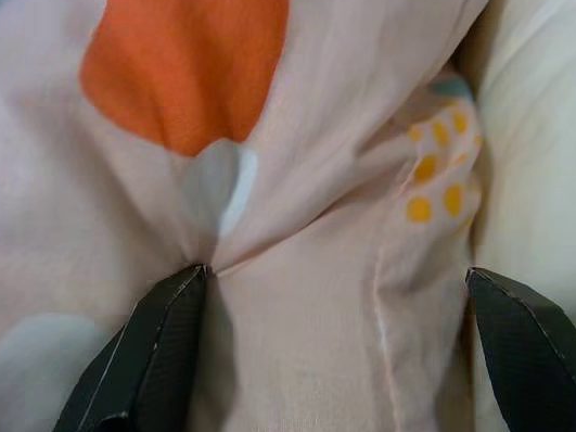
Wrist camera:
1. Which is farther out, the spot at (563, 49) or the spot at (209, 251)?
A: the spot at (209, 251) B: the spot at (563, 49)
B
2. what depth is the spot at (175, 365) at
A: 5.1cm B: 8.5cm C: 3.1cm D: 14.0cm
B
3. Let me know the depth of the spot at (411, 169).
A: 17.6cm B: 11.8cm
B
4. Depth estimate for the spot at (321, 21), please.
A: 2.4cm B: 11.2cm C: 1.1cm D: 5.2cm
B
